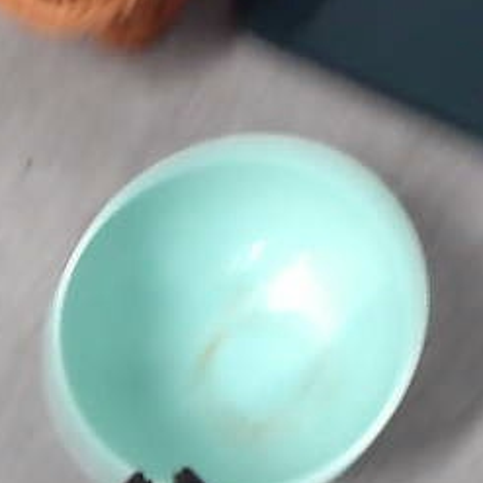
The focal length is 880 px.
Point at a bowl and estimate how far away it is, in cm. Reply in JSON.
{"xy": [239, 321], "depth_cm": 33.0}
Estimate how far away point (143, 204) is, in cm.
30.5
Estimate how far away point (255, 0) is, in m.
0.380
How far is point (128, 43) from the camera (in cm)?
38.8
